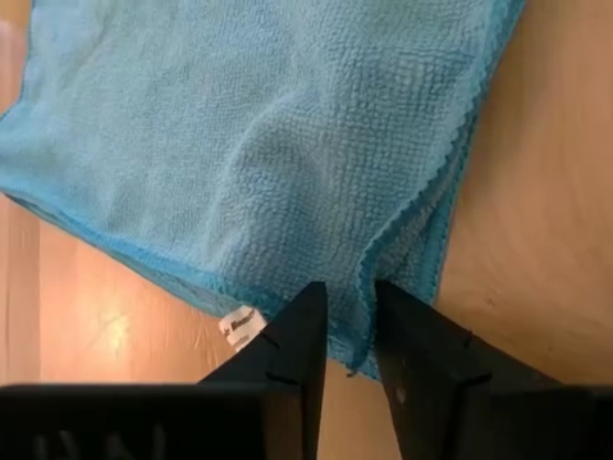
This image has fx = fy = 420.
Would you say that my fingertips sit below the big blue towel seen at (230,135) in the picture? yes
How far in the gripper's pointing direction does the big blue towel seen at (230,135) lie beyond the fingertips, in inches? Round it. 2 inches
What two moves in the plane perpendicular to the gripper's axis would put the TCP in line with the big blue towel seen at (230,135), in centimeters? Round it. left: 4 centimeters, then up: 4 centimeters
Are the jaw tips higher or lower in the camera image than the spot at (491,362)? higher
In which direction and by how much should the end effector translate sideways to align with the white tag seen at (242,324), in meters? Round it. left: 0.03 meters
